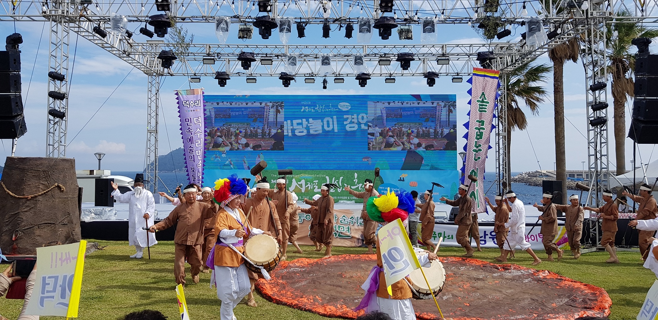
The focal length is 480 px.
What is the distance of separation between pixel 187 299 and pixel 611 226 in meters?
8.61

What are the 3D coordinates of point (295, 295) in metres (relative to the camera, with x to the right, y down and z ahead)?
(-0.47, 1.88, 6.69)

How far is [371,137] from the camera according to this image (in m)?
22.9

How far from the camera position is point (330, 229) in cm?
1066

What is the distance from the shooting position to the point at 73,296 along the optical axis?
340cm

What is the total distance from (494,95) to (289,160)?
11788mm

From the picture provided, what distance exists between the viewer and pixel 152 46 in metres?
16.5

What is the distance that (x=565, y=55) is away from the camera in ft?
61.3

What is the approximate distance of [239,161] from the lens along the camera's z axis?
22.9 meters

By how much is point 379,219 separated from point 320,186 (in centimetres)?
1746

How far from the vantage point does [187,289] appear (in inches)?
282

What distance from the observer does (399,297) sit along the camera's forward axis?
14.1ft

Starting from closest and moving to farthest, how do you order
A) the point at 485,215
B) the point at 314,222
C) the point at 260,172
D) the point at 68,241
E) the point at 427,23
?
the point at 68,241, the point at 260,172, the point at 314,222, the point at 427,23, the point at 485,215

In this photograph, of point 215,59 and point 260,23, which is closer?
point 260,23

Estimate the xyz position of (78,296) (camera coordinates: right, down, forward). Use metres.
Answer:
(-1.78, 0.97, 3.43)

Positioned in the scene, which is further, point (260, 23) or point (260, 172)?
point (260, 23)

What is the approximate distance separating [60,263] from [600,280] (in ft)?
26.0

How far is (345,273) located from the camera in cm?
827

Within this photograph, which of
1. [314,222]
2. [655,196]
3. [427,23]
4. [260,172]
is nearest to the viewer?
[260,172]

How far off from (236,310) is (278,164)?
1682 centimetres

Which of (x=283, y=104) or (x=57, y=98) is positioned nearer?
(x=57, y=98)

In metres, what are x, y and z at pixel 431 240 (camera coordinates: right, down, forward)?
(2.47, 1.95, 11.63)

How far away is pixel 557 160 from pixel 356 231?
10742 millimetres
